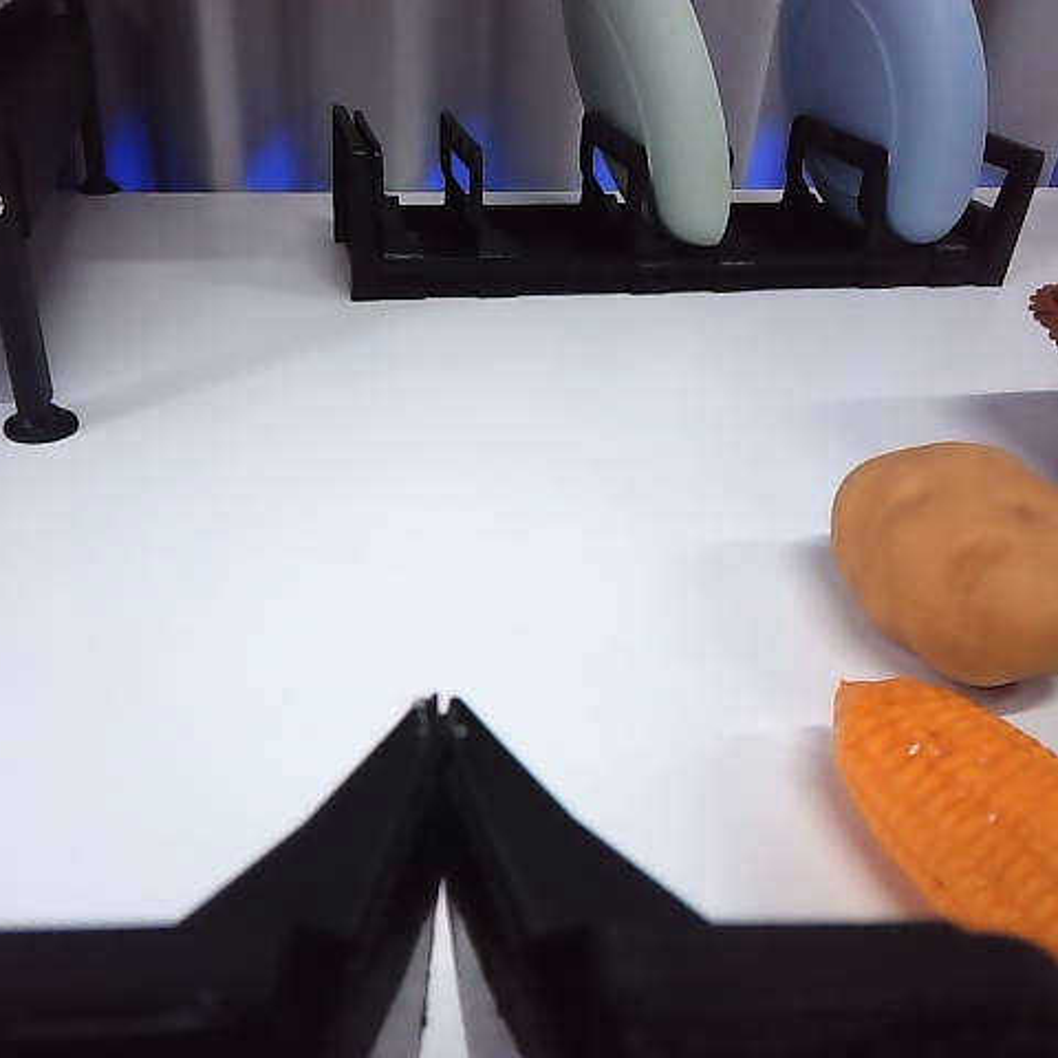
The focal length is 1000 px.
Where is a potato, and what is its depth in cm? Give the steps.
Pixel: (975, 563)
Endpoints: (910, 651), (1040, 472)
Span in the image = √((1040 - 910)² + (651 - 472)²) = 221 px
True span ≈ 6.1 cm
Distance from the camera = focal length × true span / span in the image = 1000 × 6.1 / 221 = 27.6 cm
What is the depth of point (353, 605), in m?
0.323
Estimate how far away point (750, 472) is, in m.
0.404
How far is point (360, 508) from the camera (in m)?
0.371
